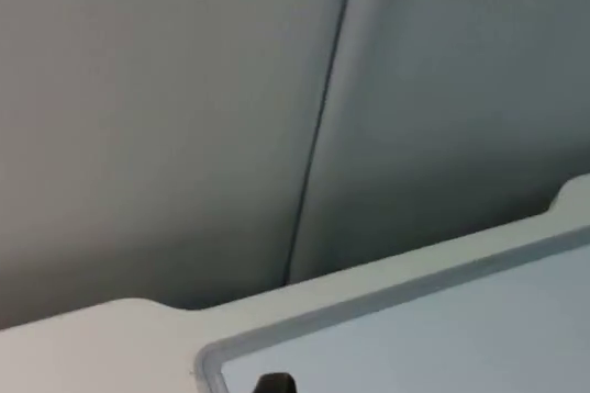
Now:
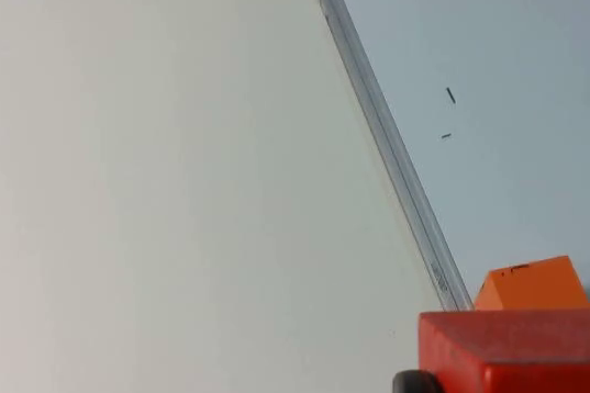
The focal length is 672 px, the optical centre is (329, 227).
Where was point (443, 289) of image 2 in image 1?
out of view
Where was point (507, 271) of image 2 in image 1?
out of view
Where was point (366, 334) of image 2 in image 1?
out of view
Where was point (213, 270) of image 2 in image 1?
out of view
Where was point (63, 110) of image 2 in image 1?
out of view
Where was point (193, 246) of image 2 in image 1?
out of view
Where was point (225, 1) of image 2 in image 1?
[71, 392]
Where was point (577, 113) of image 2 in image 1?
out of view
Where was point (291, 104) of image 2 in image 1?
out of view
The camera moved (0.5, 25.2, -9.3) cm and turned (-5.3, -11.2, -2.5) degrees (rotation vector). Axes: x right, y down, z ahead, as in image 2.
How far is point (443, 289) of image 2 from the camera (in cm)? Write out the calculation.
Same point in image 1: out of view, so can't triangulate
Depth by eye ≈ 44.0 cm
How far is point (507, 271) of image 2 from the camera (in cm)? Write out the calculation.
Same point in image 1: out of view, so can't triangulate
Depth by eye ≈ 39.0 cm
